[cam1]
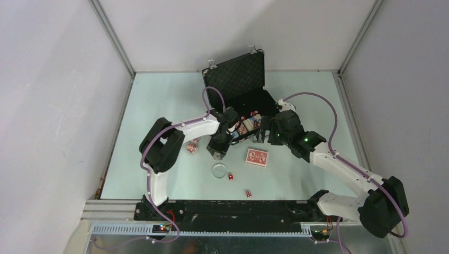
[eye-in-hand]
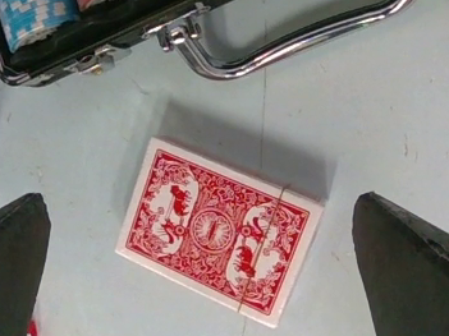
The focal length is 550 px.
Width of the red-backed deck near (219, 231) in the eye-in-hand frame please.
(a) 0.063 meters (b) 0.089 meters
(b)
